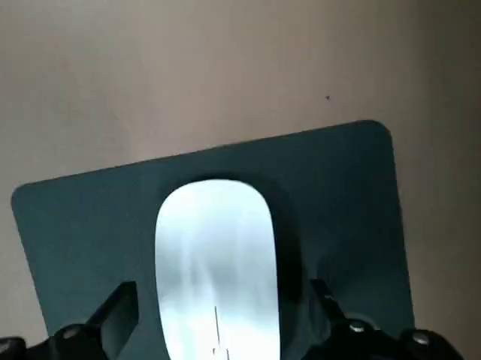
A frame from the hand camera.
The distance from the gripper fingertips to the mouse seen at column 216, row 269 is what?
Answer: Approximately 0.018 m.
